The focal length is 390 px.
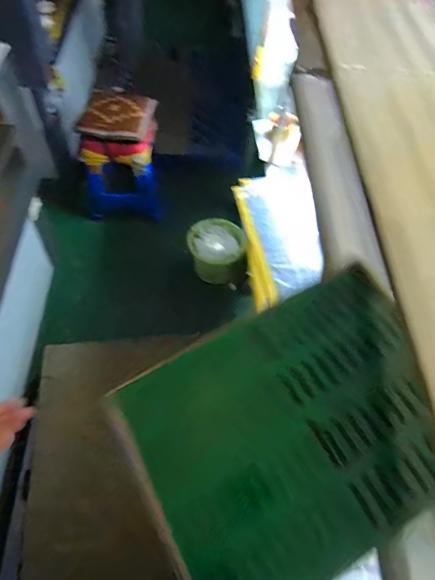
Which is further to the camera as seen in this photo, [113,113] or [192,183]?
[192,183]

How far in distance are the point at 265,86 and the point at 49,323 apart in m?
1.580

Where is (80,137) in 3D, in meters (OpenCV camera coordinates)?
(-0.636, -0.703, 1.814)

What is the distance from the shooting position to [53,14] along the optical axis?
1947 mm

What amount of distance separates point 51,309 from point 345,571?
1.858m

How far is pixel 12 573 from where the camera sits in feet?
3.881

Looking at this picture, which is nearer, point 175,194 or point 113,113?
point 113,113

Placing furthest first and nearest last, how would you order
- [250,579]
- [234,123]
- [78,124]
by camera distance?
[234,123]
[78,124]
[250,579]

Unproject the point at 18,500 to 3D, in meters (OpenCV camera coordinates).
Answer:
(-0.635, 0.672, 1.251)

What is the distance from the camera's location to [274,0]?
141.3cm

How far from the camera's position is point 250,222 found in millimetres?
1179

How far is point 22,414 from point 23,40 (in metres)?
1.614

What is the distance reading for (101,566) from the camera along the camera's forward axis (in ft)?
4.144

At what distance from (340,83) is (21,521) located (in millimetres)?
1481

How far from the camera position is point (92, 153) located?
1855 mm

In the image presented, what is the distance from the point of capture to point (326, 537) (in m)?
0.734

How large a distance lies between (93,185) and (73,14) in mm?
891

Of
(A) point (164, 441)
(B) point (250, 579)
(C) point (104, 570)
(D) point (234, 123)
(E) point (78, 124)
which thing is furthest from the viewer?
(D) point (234, 123)

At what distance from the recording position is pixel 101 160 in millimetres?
1892

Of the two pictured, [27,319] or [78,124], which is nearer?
[27,319]

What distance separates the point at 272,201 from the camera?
4.126 ft

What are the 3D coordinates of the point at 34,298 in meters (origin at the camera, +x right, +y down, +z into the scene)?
(-0.706, 0.033, 1.511)

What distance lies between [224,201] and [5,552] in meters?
1.790
